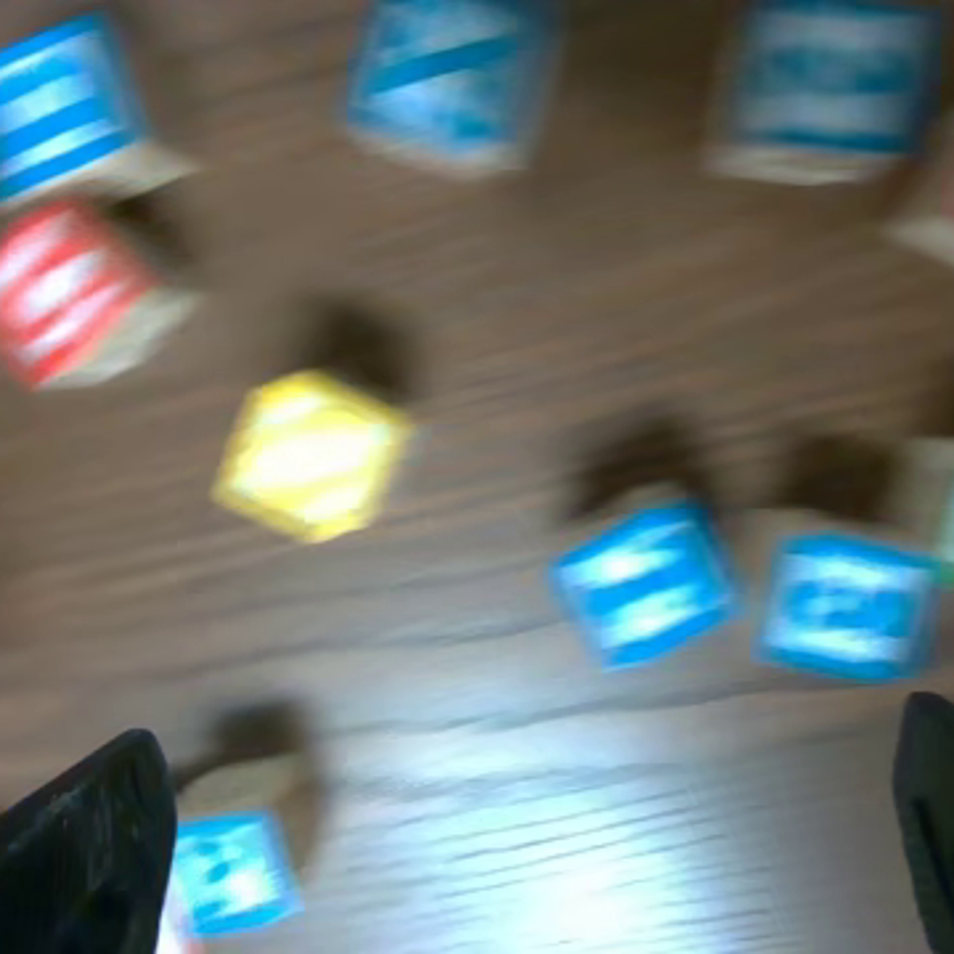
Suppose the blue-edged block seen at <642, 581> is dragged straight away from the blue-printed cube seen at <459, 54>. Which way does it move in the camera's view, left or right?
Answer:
right
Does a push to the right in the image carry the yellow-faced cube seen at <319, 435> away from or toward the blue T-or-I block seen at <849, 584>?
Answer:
toward
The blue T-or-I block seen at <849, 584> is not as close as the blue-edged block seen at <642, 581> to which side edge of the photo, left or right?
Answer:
left
